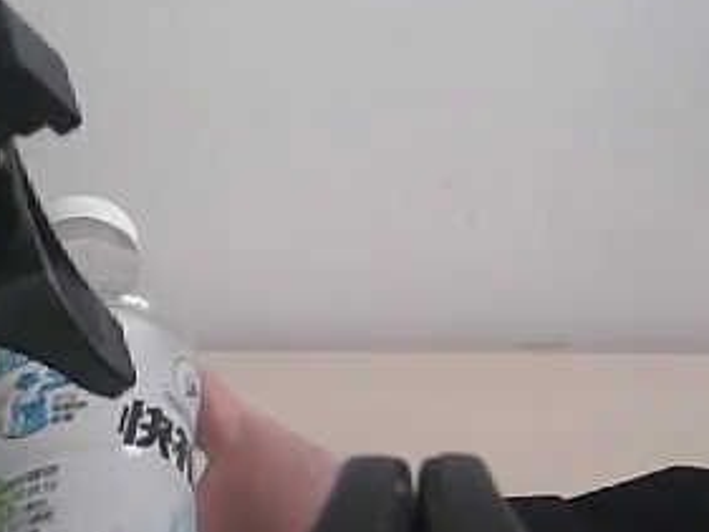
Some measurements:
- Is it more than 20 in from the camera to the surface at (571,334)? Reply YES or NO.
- YES
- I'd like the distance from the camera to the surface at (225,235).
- Around 67.3 cm.
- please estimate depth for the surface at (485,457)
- Somewhere near 59.3 cm.
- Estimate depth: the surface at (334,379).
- Approximately 66.4 cm.
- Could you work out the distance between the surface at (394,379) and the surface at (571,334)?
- I get 11.1 cm.
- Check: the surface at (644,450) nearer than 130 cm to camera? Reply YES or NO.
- YES
